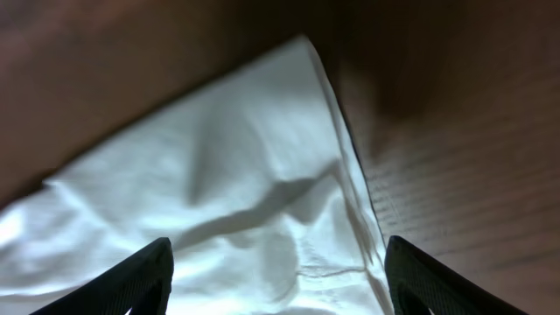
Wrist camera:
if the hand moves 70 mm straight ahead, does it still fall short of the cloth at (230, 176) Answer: no
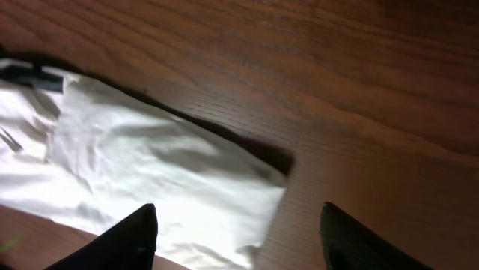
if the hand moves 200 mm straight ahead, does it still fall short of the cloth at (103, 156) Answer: no
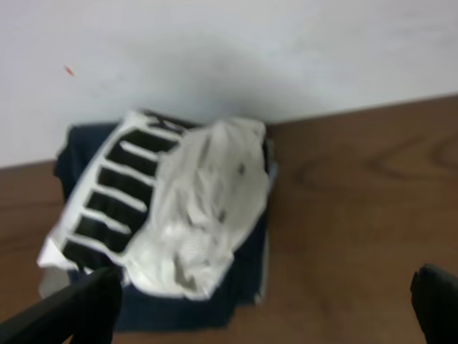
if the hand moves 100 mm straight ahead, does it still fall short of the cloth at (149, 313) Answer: yes
